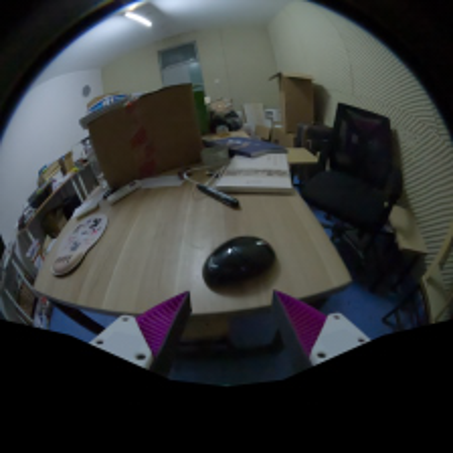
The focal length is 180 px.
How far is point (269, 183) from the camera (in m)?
0.39
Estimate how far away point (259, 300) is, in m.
0.20
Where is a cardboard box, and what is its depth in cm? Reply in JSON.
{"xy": [152, 134], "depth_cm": 51.5}
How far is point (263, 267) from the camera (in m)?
0.23
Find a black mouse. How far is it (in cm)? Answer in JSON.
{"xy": [237, 259], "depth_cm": 22.1}
